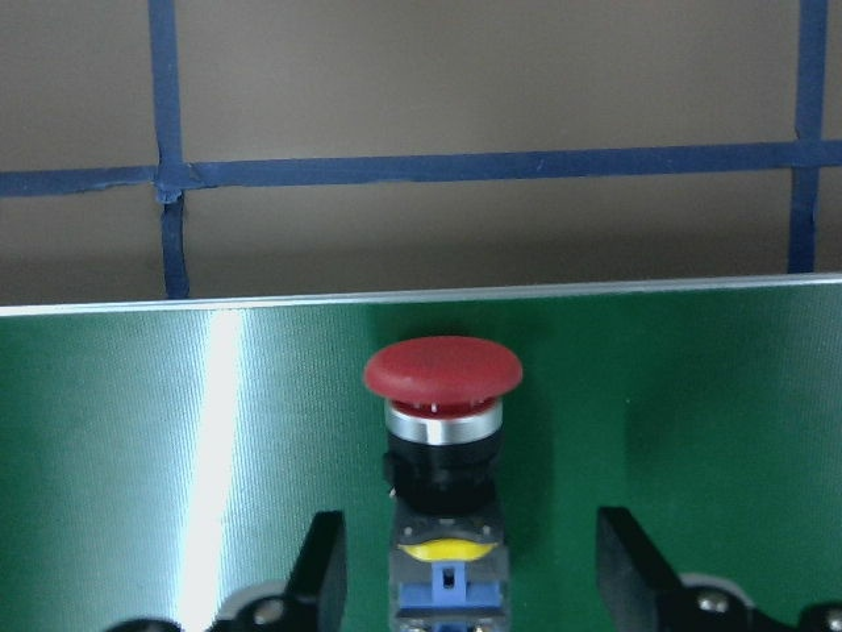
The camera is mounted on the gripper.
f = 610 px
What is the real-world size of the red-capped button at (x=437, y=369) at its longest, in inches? 1.7 in
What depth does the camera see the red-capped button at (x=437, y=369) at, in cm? 16.0 cm
